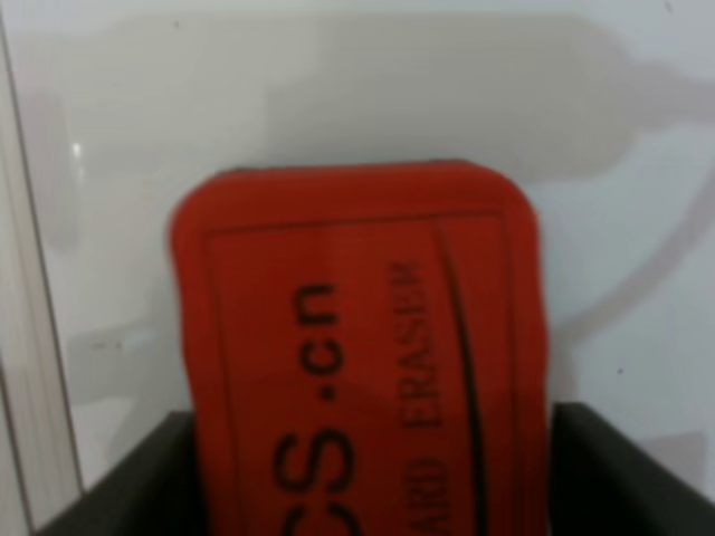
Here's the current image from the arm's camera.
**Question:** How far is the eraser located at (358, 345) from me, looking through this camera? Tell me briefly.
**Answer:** That's 10.0 centimetres.

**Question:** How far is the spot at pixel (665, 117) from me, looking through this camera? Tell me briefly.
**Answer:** That's 11.8 centimetres.

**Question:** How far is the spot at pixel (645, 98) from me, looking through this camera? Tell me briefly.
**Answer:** That's 11.7 centimetres.

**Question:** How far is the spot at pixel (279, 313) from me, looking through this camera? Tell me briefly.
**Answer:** That's 9.9 centimetres.

